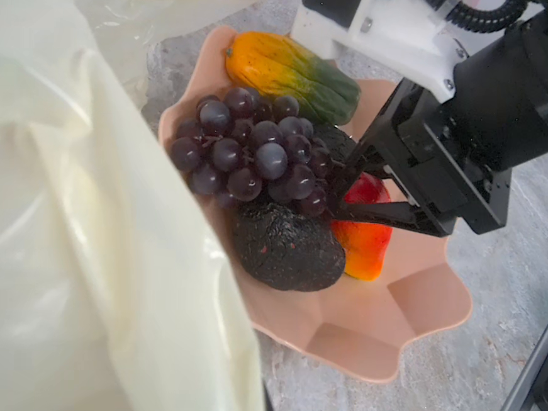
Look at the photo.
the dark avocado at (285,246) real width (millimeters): 46
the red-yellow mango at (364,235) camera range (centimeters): 29
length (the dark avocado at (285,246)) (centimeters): 8
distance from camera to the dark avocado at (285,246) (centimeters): 25
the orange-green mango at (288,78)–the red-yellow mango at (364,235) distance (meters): 0.12
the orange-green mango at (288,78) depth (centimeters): 31
